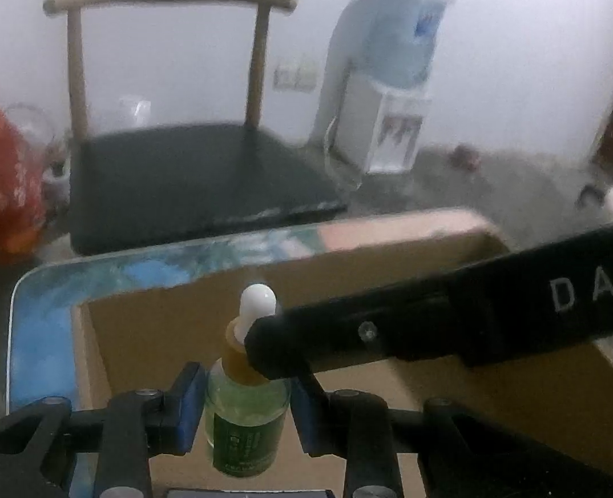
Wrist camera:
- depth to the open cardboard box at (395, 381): 322 mm.
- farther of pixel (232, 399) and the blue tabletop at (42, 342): The blue tabletop at (42, 342).
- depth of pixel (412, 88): 1507 mm.
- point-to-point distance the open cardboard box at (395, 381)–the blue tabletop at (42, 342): 282 mm.
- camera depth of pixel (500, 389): 317 mm.
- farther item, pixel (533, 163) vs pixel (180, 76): Pixel (533, 163).
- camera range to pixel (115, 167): 603 mm.
